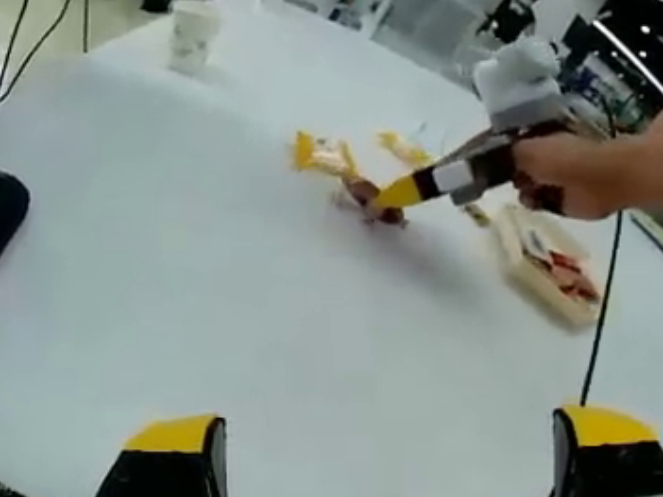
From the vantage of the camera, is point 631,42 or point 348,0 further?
point 631,42

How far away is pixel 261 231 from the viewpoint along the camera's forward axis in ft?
1.080

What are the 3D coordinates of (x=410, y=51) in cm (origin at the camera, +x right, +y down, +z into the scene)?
(36.6, -95.3, 175.0)

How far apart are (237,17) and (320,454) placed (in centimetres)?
79.2

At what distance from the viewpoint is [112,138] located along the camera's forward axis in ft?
1.062

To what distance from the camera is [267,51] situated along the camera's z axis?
0.628 metres

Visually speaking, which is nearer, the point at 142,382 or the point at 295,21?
the point at 142,382

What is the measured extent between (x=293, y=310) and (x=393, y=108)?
51.3 cm

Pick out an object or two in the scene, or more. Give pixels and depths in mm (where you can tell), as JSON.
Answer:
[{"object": "white paper cup", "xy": [195, 34], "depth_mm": 425}, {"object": "brown snack packet", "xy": [365, 191], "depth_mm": 392}, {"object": "container", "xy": [543, 267]}, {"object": "white round table", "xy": [204, 312], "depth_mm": 254}]

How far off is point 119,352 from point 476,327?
301 millimetres

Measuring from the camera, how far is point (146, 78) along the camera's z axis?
1.364 feet

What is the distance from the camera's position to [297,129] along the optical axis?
0.478m

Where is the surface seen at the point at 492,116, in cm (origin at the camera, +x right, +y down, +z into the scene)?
(12.8, -10.7, 29.1)

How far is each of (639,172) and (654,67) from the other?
653.8 cm

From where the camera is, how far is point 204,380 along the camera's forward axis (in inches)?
8.70

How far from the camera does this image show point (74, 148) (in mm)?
295

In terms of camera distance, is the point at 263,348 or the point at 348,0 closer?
the point at 263,348

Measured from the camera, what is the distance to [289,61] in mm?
639
